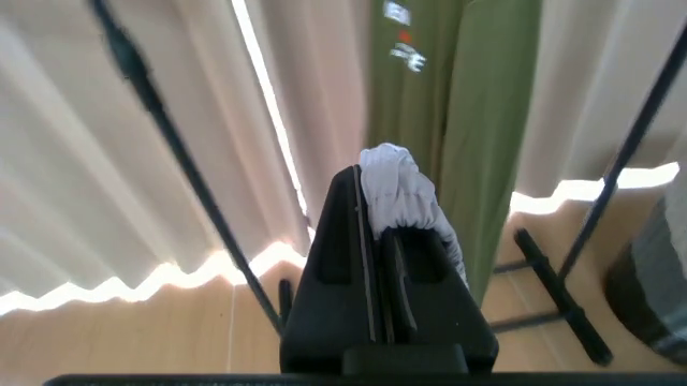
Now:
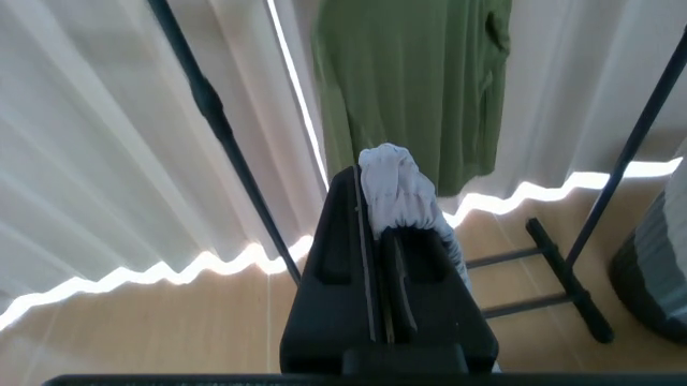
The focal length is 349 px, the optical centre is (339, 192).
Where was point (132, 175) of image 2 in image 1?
[76, 172]
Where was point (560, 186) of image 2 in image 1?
[550, 194]
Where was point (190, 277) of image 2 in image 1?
[147, 293]
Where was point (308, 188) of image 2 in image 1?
[278, 192]
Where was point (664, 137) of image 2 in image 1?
[657, 143]
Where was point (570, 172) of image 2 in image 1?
[561, 179]
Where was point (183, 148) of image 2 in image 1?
[133, 141]
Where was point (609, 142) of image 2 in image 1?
[600, 146]
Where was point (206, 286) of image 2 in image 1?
[165, 302]
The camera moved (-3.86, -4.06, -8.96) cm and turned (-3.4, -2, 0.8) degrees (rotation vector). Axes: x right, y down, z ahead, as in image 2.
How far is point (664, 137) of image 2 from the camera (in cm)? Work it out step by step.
Same point in image 1: (657, 143)
Lens distortion: too large to triangulate
Estimated depth ~ 95.1 cm
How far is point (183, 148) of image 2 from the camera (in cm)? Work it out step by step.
Same point in image 1: (133, 141)
Lens distortion: small
Without the rotation = (133, 141) rotated by (3.4, 2, -0.8) degrees = (146, 124)
Shift in x = 146 - 183 = -37 px
Pixels from centre = 146 - 339 = -193 px
Depth = (focal length * move right - pixels from centre * move ahead) / shift = (349 * (-3.86) - (-193) * (-8.96)) / (-37) = (-1347.14 - 1729.28) / (-37) = -3076.42 / (-37) = 83.1 cm
